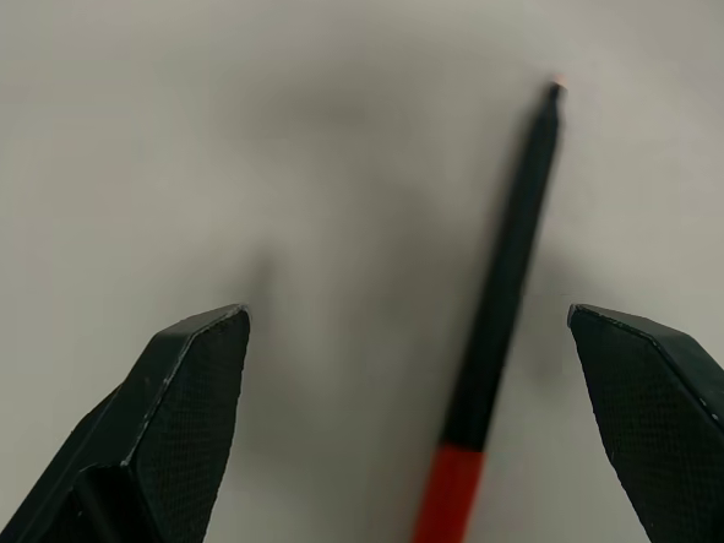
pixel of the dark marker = x=502, y=289
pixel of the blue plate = not in view
